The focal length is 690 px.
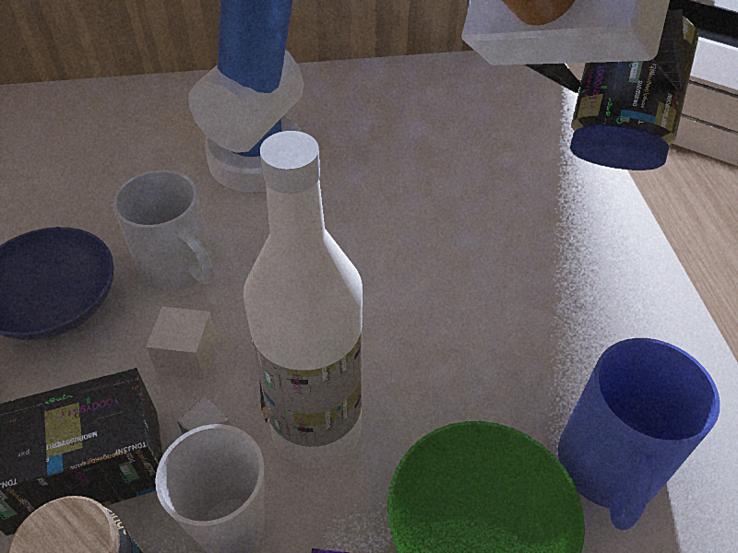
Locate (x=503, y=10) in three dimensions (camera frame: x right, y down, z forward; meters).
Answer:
(0.083, -0.164, 0.427)

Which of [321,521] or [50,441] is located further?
[321,521]

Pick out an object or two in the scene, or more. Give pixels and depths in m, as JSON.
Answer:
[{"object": "jar", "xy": [629, 111], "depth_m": 0.495}, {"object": "bowl", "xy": [52, 281], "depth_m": 0.678}, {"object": "mug", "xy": [169, 240], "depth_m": 0.624}, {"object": "cube", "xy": [183, 343], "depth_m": 0.586}]

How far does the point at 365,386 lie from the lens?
0.61 m

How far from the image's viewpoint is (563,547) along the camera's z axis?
504 mm

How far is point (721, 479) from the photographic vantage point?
0.56 m

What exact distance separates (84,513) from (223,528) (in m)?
0.09

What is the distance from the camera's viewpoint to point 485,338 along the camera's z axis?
2.119 feet

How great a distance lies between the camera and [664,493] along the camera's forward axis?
0.55m

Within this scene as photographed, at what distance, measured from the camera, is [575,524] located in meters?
0.50

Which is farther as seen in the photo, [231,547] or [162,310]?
[162,310]

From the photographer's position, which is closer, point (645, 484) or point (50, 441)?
point (645, 484)

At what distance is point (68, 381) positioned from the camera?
2.005 feet

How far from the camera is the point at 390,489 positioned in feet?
1.68

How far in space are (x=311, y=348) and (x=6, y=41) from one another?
0.67 m

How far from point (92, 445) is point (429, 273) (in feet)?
1.15

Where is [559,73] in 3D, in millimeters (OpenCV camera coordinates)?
(143, -153, 521)

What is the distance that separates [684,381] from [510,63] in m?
0.27
